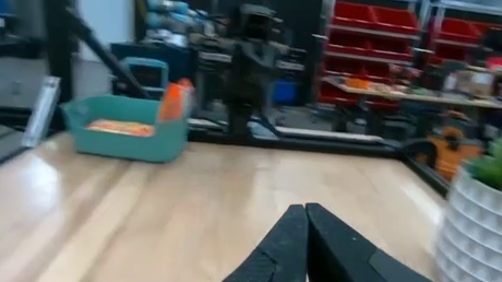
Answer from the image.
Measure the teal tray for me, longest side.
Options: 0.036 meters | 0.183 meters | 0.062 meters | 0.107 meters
0.183 meters
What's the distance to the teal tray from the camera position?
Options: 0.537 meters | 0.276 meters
0.537 meters
